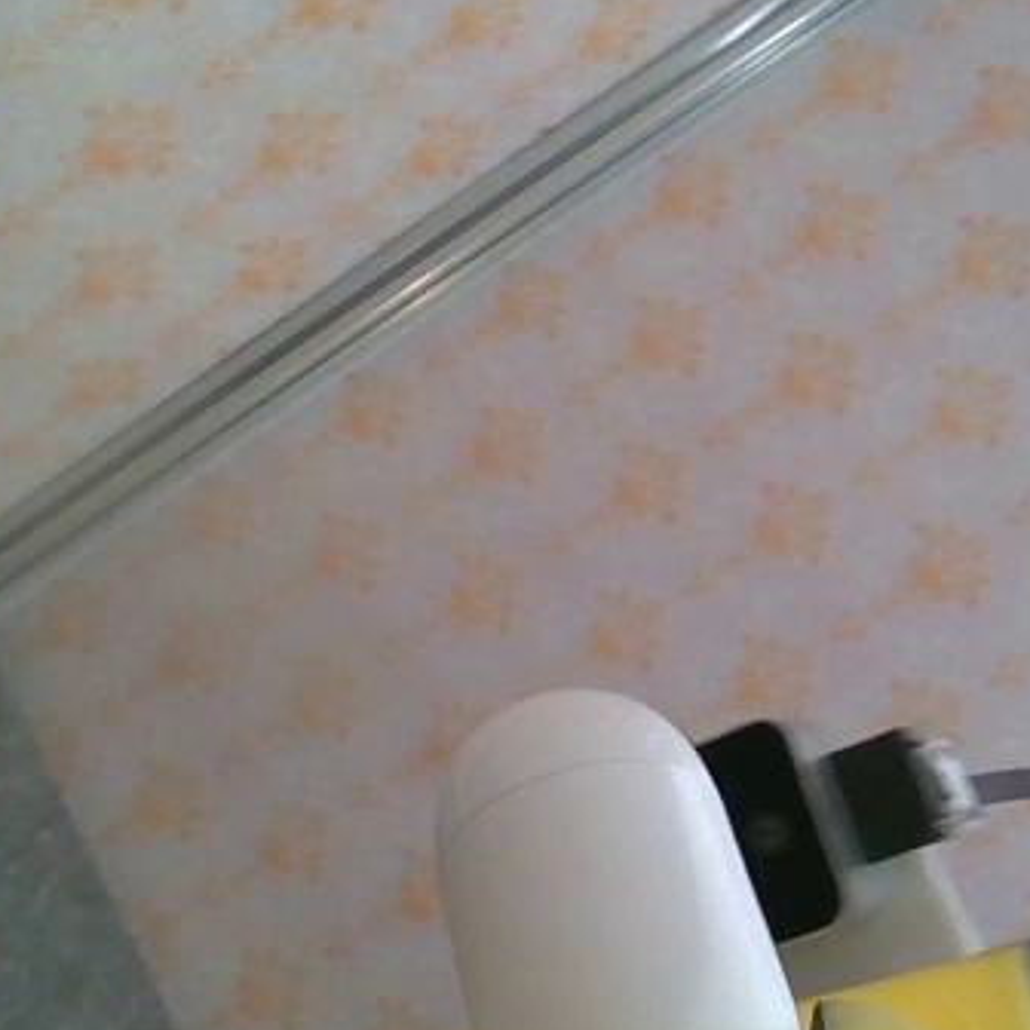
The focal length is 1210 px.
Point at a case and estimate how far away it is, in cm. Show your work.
Position in the image: (611, 945)
Edge pixels: (468, 1006), (768, 930)
Apparent size = sqrt((768 - 468)^2 + (1006 - 930)^2) = 309 px
Real size ≈ 2.0 cm
Distance from the camera = focal length * real size / apparent size = 1210 * 2.0 / 309 = 7.8 cm
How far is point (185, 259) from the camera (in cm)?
66.4
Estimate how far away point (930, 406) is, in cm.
71.1
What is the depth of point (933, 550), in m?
0.70
